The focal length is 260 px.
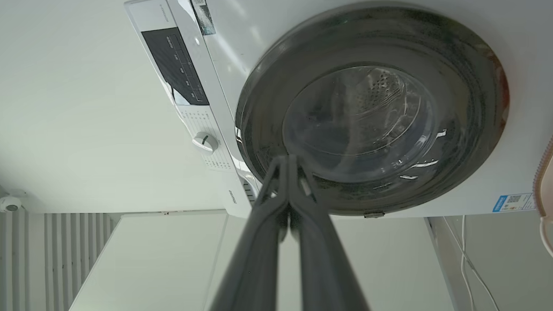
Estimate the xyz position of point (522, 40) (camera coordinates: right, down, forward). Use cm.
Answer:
(38.1, -17.8, 38.1)

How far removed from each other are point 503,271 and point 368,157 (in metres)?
0.730

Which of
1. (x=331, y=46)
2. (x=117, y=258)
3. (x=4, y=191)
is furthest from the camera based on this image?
(x=4, y=191)

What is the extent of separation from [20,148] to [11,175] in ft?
1.202

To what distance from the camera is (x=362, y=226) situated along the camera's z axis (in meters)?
1.477

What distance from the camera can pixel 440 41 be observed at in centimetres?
35.9

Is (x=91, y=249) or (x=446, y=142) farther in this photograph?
(x=91, y=249)

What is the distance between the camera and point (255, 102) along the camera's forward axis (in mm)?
461

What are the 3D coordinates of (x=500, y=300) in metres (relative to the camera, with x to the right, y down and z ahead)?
(0.802, 0.523, 0.909)

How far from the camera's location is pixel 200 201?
1.716 metres

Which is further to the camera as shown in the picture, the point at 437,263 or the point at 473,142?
the point at 437,263

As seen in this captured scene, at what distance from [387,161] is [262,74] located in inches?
14.77

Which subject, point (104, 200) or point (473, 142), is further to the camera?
point (104, 200)

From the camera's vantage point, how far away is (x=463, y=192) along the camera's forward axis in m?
0.614

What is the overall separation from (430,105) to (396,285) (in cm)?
106.6

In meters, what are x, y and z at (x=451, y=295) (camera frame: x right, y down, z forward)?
(0.783, 0.626, 1.155)

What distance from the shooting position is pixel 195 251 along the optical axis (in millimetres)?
1587

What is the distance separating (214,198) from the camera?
65.56 inches

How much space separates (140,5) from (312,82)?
12.26 inches

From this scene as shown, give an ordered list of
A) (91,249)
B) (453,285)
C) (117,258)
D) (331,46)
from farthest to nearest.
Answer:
1. (91,249)
2. (117,258)
3. (453,285)
4. (331,46)

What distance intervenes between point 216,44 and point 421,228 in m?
1.429

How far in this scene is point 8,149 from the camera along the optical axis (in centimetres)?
161.1

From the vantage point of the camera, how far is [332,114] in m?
0.548
